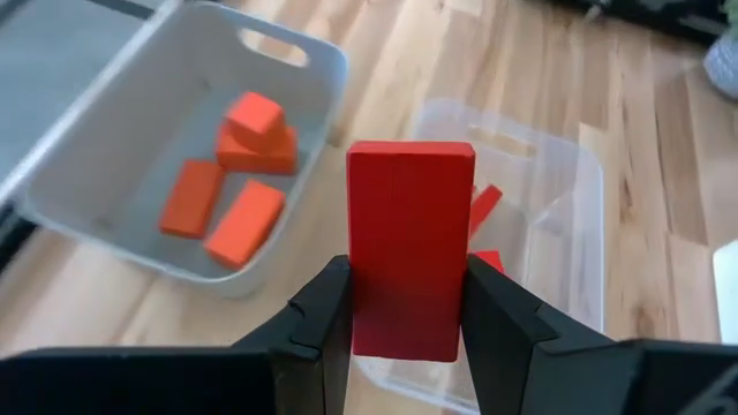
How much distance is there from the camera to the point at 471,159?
85 mm

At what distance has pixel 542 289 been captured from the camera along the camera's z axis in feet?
1.022

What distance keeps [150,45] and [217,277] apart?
0.568 ft

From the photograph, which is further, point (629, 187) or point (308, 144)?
point (629, 187)

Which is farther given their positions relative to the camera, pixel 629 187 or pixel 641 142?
pixel 641 142

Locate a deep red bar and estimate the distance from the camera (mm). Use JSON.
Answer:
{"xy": [412, 243], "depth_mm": 92}

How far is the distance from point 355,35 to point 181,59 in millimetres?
189

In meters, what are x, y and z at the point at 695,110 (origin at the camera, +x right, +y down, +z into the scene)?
(0.387, -0.121, 0.441)

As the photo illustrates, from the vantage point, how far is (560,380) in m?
0.056

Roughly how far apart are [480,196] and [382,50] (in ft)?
0.668

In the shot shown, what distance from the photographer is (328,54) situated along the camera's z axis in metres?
0.289

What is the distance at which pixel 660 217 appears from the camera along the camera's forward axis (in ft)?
1.190

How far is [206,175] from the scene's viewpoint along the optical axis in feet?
0.962

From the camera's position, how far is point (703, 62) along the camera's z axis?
0.474 m

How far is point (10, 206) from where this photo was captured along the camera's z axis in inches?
10.46

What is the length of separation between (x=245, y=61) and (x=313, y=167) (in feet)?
0.374

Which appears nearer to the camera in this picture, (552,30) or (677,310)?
(677,310)

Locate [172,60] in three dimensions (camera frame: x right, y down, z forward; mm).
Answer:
(-155, -117, 288)
